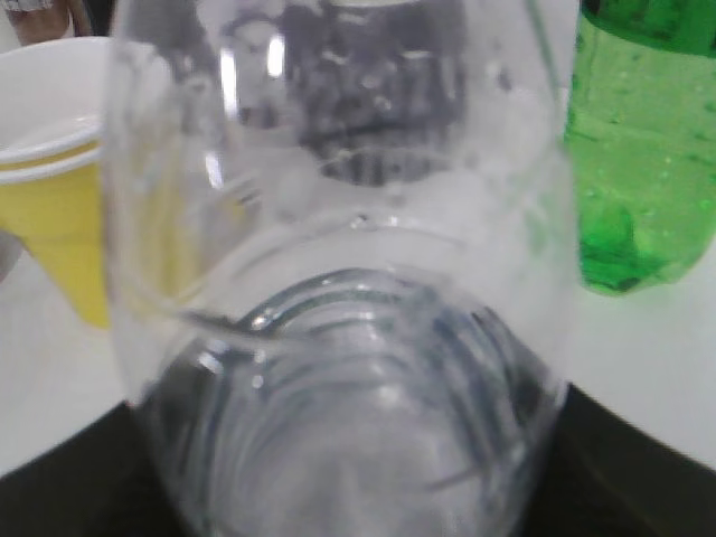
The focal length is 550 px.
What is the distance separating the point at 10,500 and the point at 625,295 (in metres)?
0.184

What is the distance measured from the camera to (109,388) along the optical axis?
174 millimetres

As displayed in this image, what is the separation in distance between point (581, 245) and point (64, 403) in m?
0.177

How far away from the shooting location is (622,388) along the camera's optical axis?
0.534ft

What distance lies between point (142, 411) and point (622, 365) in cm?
14.1

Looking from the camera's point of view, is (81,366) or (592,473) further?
(81,366)

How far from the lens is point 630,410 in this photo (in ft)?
0.517

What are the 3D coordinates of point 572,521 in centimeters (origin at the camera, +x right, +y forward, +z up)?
(2.4, 6.2, -3.0)

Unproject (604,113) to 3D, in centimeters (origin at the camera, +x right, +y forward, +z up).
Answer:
(7.3, 16.5, 4.0)

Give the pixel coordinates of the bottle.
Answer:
(348, 337)

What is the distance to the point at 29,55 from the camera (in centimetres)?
18.5

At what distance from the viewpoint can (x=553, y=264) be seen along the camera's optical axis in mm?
199

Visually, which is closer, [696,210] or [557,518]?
[557,518]

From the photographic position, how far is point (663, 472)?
0.066 meters

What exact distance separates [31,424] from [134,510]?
129mm

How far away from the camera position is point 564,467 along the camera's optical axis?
0.068 metres

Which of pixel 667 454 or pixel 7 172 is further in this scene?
pixel 7 172

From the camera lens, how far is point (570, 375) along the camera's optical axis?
16.8 cm
